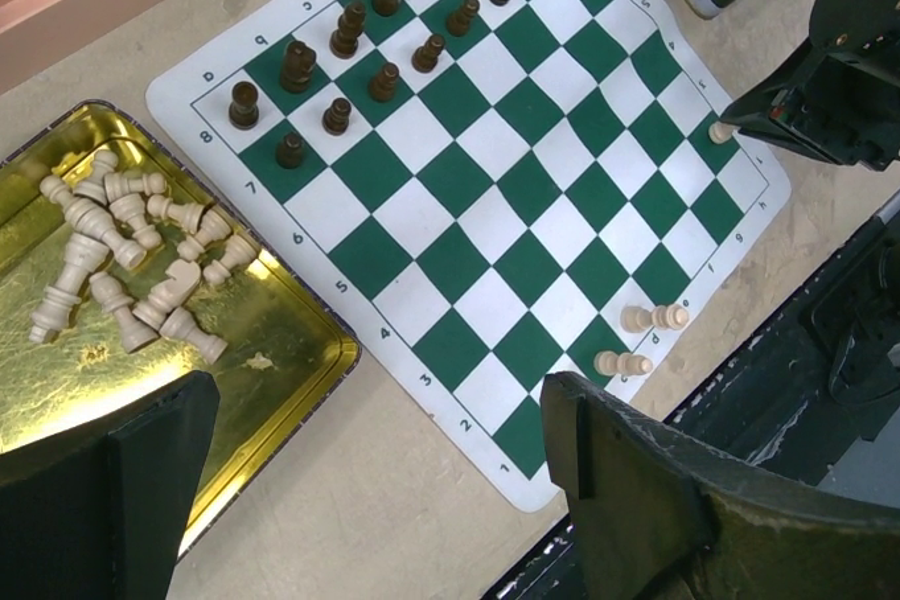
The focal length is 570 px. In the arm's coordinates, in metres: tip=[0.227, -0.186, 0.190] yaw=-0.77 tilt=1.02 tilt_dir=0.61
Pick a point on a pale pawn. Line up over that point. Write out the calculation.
Pale pawn: at (136, 335)
Going straight down, the gripper lands at: (311, 381)
Offset right in the picture ~ -0.085 m
Offset up in the picture ~ 0.022 m
Picture right, in the arm's axes = (cos(yaw), sin(yaw)) = (cos(-0.77), sin(-0.77)) = (0.718, -0.696)
Picture up, in the arm's axes = (-sin(yaw), cos(yaw)) = (0.696, 0.718)
Move = offset right * picture right + offset up * picture up = -0.085 * (0.718, -0.696) + 0.022 * (0.696, 0.718) = (-0.046, 0.075) m
Target = tip + move = (0.227, -0.186) + (-0.046, 0.075) = (0.181, -0.111) m
Length of the move = sqrt((-0.046)**2 + 0.075**2) = 0.088 m
Lined up before the move (within 0.02 m)? 0.088 >= 0.02, so no
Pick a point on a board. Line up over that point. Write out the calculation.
Board: at (525, 200)
Going straight down, the gripper lands at: (311, 381)
Offset right in the picture ~ 0.135 m
Offset up in the picture ~ 0.115 m
Picture right, in the arm's axes = (cos(yaw), sin(yaw)) = (cos(-0.77), sin(-0.77)) = (0.718, -0.696)
Picture up, in the arm's axes = (-sin(yaw), cos(yaw)) = (0.696, 0.718)
Move = offset right * picture right + offset up * picture up = 0.135 * (0.718, -0.696) + 0.115 * (0.696, 0.718) = (0.177, -0.011) m
Target = tip + move = (0.227, -0.186) + (0.177, -0.011) = (0.404, -0.197) m
Length of the move = sqrt(0.177**2 + (-0.011)**2) = 0.177 m
Lined up before the move (within 0.02 m)? 0.177 >= 0.02, so no
